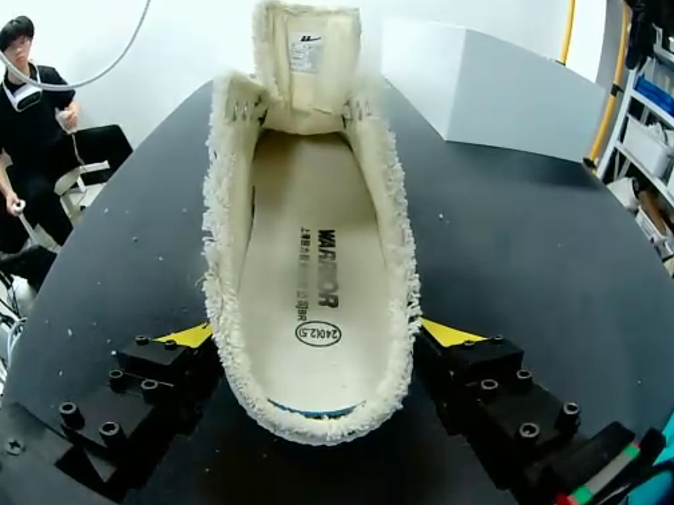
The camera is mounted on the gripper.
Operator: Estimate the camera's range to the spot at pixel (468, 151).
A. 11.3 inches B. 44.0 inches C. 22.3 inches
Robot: A. 11.3 inches
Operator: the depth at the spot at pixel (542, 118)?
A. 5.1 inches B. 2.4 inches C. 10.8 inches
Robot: C. 10.8 inches
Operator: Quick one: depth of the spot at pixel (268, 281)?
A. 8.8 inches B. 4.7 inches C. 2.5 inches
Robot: B. 4.7 inches
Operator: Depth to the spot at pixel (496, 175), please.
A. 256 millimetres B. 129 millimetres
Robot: A. 256 millimetres
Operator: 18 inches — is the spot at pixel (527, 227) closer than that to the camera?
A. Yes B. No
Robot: A. Yes
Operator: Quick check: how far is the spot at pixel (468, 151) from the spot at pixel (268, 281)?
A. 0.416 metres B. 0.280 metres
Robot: B. 0.280 metres
